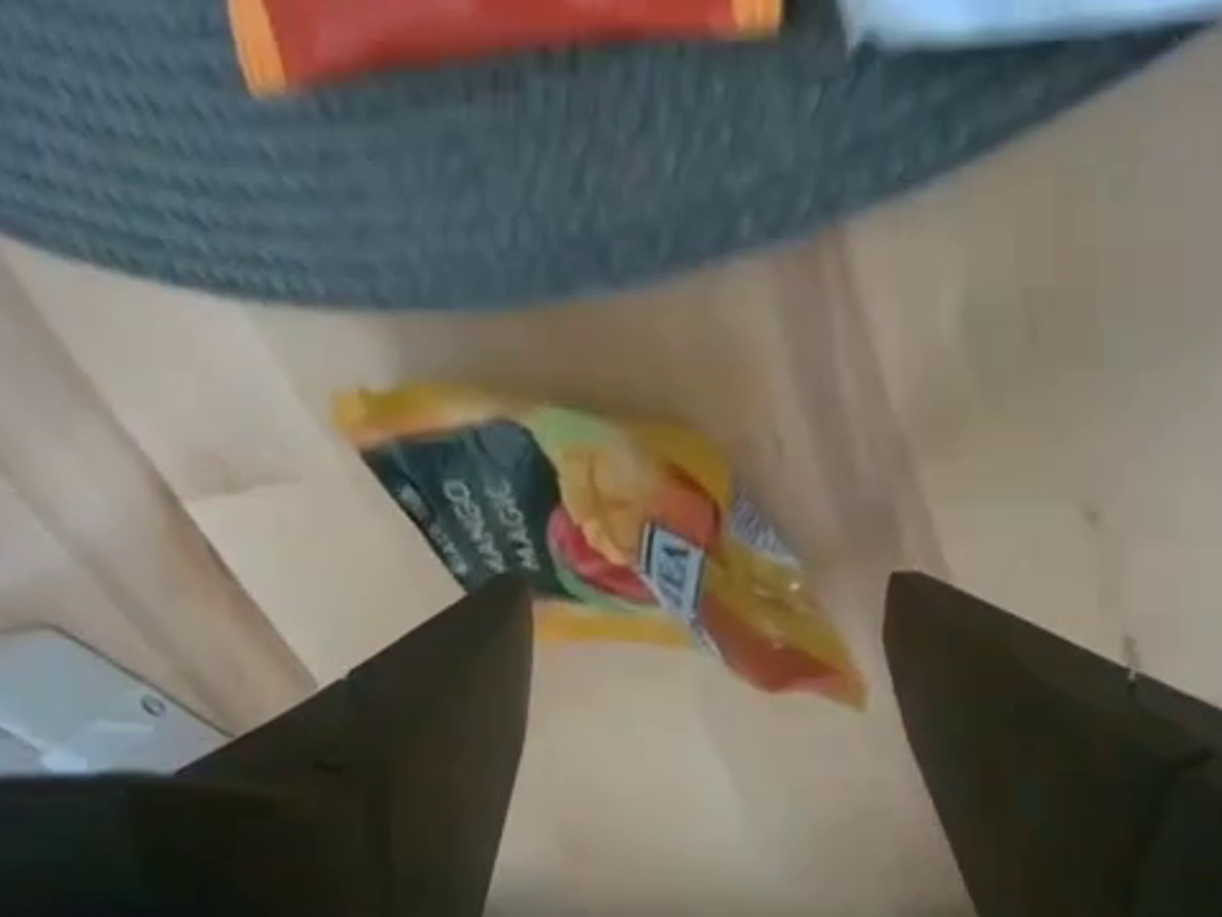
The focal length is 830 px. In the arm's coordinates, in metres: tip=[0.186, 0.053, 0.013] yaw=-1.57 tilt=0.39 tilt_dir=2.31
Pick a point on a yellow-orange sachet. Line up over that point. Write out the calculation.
Yellow-orange sachet: pixel (593, 544)
Going straight down, the gripper lands at: (731, 565)
Gap right in the picture: about -0.021 m
Gap up in the picture: about -0.003 m
Picture right, in the arm's axes = (cos(yaw), sin(yaw)) = (cos(-1.57), sin(-1.57)) = (0.001, -1.000)
Picture up, in the arm's axes = (-sin(yaw), cos(yaw)) = (1.000, 0.001)
Move = gap right * picture right + gap up * picture up = -0.021 * (0.001, -1.000) + (-0.003) * (1.000, 0.001) = (-0.003, 0.021) m
Goal = tip + move = (0.186, 0.053) + (-0.003, 0.021) = (0.183, 0.074) m
Distance to move = sqrt((-0.003)^2 + 0.021^2) = 0.021 m
Lined up already (within 0.02 m)? 0.021 >= 0.02, so no
